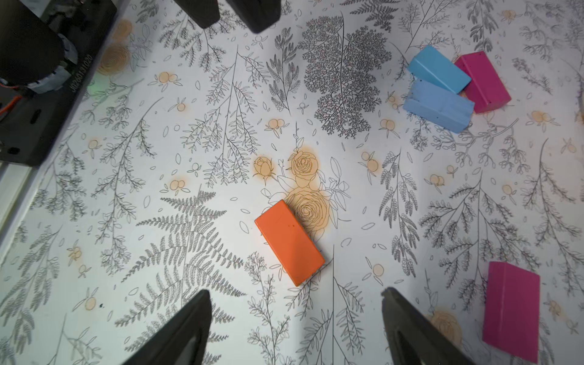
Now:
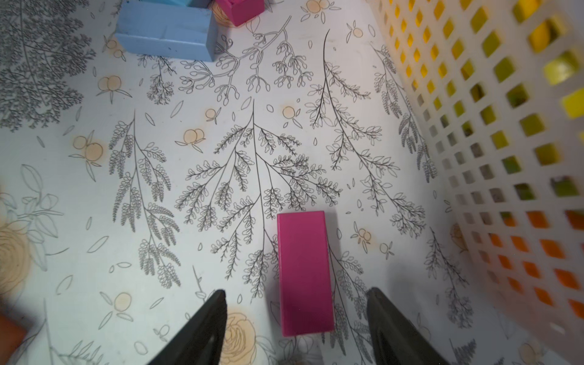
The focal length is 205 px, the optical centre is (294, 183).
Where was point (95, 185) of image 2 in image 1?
[370, 187]
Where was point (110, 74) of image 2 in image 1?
[388, 118]
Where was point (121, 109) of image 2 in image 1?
[392, 144]
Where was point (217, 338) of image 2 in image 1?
on the gripper
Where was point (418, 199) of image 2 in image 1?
out of view
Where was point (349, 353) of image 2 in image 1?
out of view
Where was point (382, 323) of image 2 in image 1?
on the gripper
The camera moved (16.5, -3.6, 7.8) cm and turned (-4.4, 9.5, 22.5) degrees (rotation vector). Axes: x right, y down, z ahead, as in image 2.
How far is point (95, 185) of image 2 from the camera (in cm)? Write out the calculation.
In image 1: (370, 187)
Lens distortion: small
Without the rotation = (370, 187) rotated by (4.4, -9.5, -22.5) degrees = (327, 150)
Shift in x = 327 - 95 = 232 px
Pixels from centre = 327 - 294 = 33 px
Depth = (focal length * move right - pixels from centre * move ahead) / shift = (205 * 16.5 - 33 * 7.8) / 232 = (3382.5 - 257.4) / 232 = 3125.1 / 232 = 13.5 cm
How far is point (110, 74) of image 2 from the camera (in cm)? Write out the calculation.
In image 1: (388, 118)
Lens distortion: small, but non-square pixels can throw off triangulation
Depth by eye: about 15.0 cm
